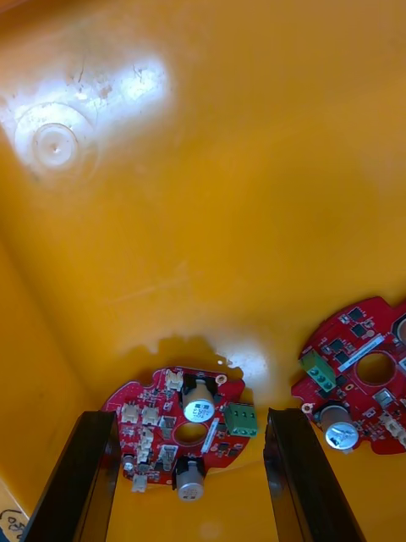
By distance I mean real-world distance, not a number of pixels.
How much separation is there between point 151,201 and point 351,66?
0.101 metres

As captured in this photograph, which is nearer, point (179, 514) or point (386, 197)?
point (386, 197)

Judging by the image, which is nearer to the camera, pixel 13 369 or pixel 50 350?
pixel 13 369

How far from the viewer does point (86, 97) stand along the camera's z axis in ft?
0.466

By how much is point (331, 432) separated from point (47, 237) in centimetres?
17.4

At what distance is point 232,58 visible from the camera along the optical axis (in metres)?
0.136

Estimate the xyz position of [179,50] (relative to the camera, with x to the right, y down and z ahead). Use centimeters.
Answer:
(-0.6, -8.7, 13.5)

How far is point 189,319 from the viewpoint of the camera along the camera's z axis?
176 mm

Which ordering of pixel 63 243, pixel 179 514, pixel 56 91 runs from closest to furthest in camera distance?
pixel 56 91
pixel 63 243
pixel 179 514

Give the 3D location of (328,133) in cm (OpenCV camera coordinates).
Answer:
(5.8, -5.6, 14.4)

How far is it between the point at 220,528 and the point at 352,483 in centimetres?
7.9

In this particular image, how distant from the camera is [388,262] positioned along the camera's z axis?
162 mm

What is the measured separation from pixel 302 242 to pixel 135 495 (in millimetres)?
187

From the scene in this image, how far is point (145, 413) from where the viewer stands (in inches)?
6.94

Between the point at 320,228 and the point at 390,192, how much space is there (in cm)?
3.4

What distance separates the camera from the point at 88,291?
0.565 feet

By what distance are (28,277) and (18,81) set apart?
9.1cm

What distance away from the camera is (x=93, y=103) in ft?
0.469

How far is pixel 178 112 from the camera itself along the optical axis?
14.3 centimetres

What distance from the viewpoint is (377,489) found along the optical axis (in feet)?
0.578

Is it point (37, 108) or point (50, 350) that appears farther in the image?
point (50, 350)

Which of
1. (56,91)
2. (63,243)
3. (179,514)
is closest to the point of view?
(56,91)

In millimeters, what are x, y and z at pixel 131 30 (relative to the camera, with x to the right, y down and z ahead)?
(-26, -94, 133)
